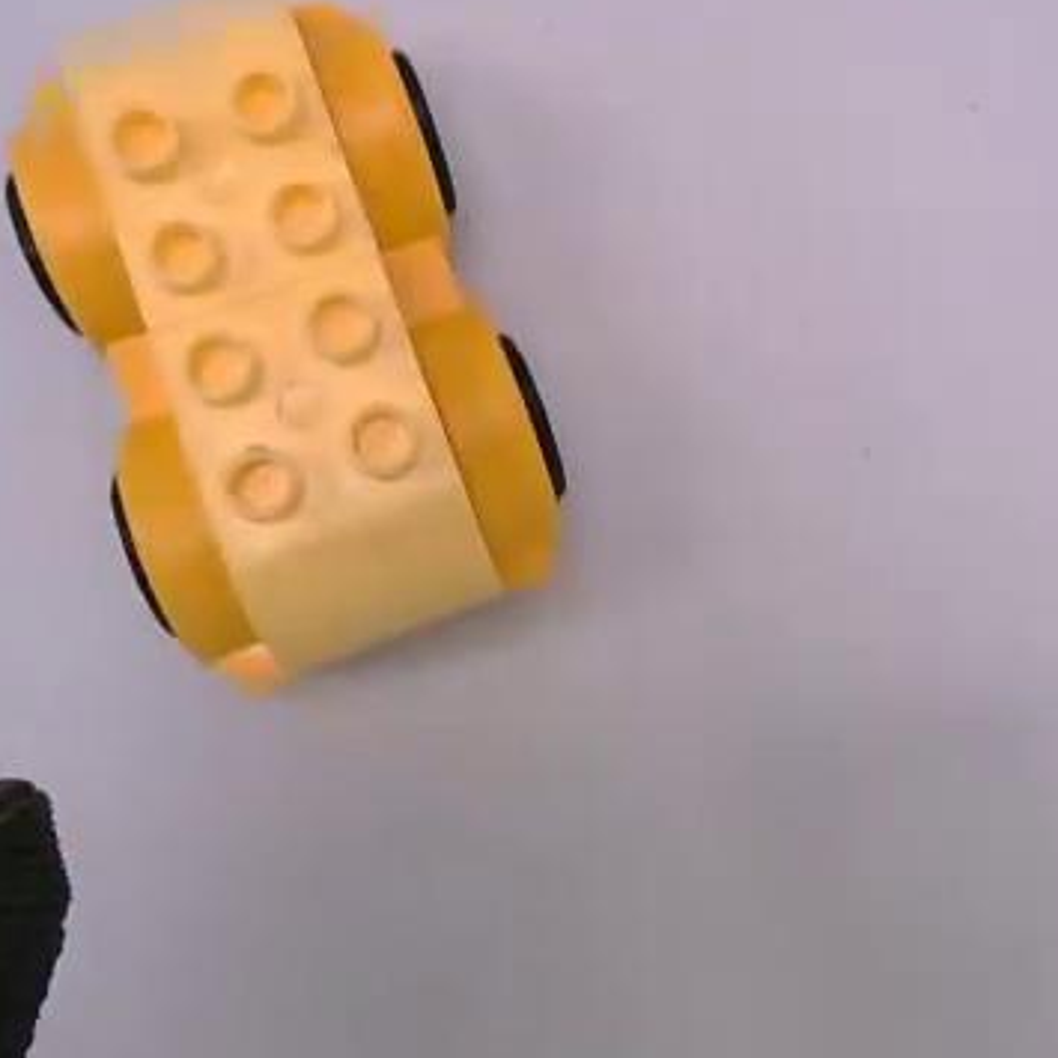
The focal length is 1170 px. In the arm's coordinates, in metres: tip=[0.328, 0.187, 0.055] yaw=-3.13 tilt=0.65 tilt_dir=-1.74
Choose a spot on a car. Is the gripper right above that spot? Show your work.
Car: pixel (487, 436)
Spot straight below the gripper: (547, 742)
Error right in the picture ≈ -0.011 m
Error up in the picture ≈ 0.043 m
Picture right, in the arm's axes = (cos(yaw), sin(yaw)) = (cos(-3.13), sin(-3.13)) = (-1.000, -0.012)
Picture up, in the arm's axes = (-sin(yaw), cos(yaw)) = (0.012, -1.000)
Move = error right × picture right + error up × picture up = -0.011 × (-1.000, -0.012) + 0.043 × (0.012, -1.000) = (0.012, -0.043) m
New position = tip + move = (0.328, 0.187) + (0.012, -0.043) = (0.340, 0.144) m
Distance to move = √(0.012² + (-0.043)²) = 0.045 m
Lined up (within 0.02 m)? 0.045 ≥ 0.02, so no
